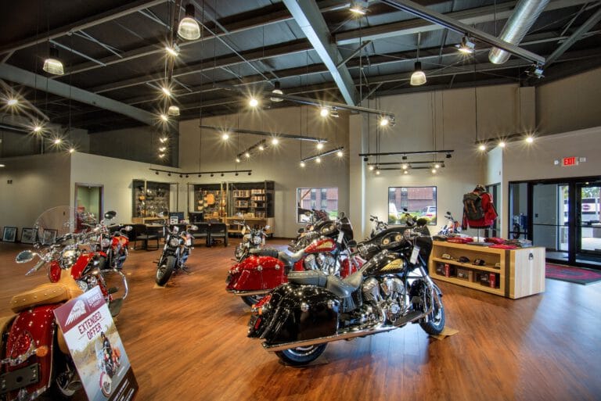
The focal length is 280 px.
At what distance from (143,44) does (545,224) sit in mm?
10825

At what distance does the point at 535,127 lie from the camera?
8523 mm

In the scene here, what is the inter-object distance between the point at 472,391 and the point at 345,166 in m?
9.40

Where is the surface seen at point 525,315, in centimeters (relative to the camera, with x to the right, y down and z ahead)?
(286, 146, 362)

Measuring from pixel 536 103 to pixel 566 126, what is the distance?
4.00 feet

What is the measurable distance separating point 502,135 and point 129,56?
36.0 feet

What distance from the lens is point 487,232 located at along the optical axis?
8.38 metres

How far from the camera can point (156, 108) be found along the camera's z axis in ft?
39.4

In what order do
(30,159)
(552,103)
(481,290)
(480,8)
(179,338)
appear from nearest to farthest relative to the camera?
(179,338)
(481,290)
(480,8)
(552,103)
(30,159)

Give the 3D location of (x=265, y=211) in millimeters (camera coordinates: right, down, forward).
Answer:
(-1451, 456, 11867)

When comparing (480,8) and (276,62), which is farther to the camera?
(276,62)

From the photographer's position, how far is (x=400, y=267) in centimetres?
276

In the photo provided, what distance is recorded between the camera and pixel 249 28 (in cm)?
595

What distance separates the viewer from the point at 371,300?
260 centimetres

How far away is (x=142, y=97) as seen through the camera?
10578 millimetres

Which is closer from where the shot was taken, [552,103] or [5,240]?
[552,103]

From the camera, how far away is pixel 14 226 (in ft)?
34.7

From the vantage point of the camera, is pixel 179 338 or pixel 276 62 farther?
pixel 276 62

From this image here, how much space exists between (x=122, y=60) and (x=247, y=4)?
395 cm

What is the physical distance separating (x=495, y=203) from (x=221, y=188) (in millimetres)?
10106

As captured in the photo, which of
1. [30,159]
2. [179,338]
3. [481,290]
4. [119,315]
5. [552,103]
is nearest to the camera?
[179,338]

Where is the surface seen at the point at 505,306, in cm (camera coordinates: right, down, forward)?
(285, 147, 396)

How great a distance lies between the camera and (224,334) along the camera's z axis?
3070 mm
